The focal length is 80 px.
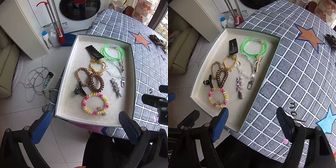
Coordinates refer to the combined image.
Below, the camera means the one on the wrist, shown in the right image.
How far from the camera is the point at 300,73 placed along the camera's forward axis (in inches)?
8.07

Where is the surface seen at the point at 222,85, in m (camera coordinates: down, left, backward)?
(0.003, 0.084, -0.213)

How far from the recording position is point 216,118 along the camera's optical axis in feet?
0.269

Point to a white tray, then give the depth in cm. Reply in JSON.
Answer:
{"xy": [204, 72], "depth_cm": 25.3}

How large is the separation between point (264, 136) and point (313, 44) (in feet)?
1.195

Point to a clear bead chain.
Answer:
(245, 64)

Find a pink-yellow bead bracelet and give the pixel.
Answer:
(218, 98)

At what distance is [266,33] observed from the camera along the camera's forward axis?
0.671 feet

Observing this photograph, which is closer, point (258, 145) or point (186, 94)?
point (258, 145)

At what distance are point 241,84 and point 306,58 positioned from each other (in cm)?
22.6

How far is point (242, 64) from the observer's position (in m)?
0.232

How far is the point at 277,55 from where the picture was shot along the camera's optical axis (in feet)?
0.735

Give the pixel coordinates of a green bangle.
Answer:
[254, 46]

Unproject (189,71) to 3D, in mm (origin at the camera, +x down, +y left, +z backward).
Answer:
(-219, 1005, -984)

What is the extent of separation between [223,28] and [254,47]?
0.994m

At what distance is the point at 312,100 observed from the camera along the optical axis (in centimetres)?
18.6

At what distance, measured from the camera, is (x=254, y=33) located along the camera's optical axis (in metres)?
0.223

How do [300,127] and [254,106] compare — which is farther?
[254,106]

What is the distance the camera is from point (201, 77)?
0.249m

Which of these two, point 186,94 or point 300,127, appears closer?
point 300,127

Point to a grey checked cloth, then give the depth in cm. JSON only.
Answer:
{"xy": [299, 77], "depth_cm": 20.4}

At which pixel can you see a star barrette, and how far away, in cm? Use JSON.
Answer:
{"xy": [239, 85], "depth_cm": 21.7}

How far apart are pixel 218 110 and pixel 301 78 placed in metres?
0.272
